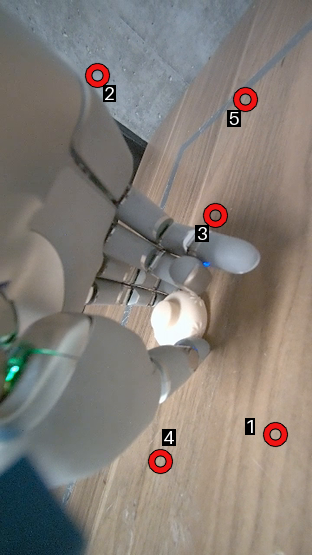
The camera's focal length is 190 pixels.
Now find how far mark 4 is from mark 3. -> 16.3 cm
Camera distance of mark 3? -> It's about 14.6 cm away.
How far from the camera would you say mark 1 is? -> The camera is 7.7 cm from mark 1.
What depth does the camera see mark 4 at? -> It's roughly 11.3 cm from the lens.
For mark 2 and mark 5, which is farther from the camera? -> It's mark 2.
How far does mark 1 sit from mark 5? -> Around 23.6 cm.
